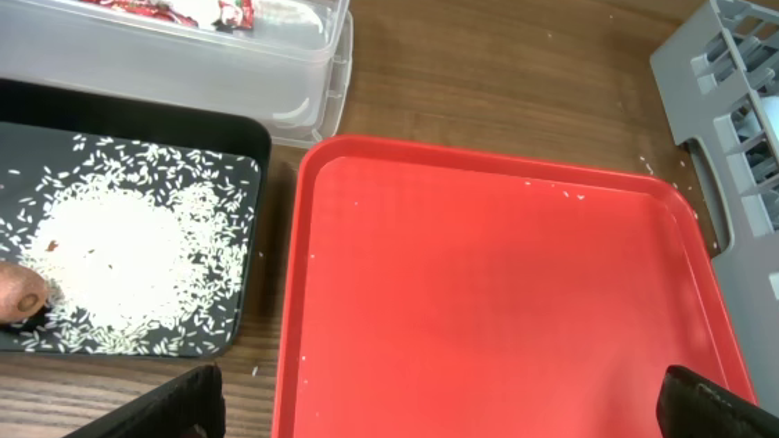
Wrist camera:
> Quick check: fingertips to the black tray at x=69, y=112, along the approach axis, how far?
26.2 centimeters
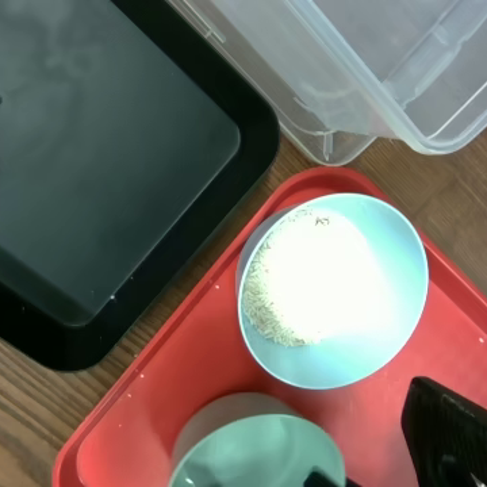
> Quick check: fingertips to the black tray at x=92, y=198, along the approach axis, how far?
17.6 centimeters
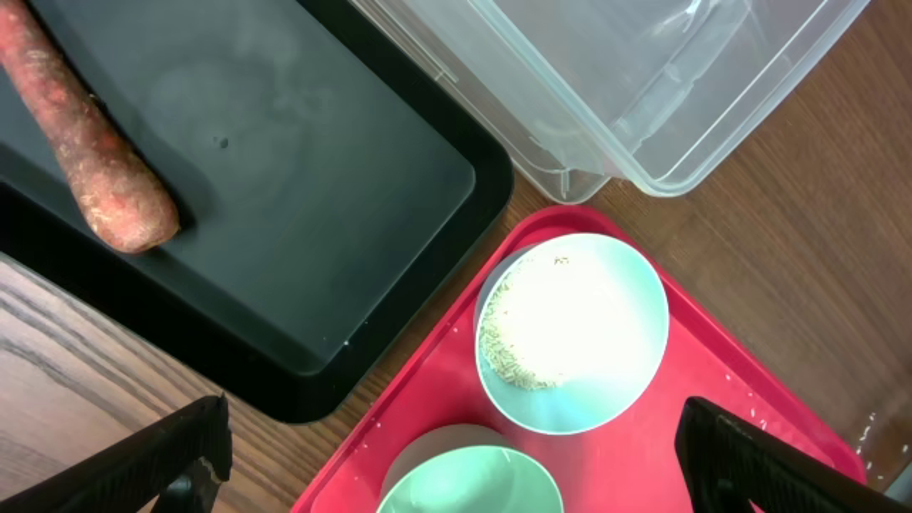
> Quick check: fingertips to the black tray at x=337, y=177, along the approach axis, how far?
18.4 centimeters
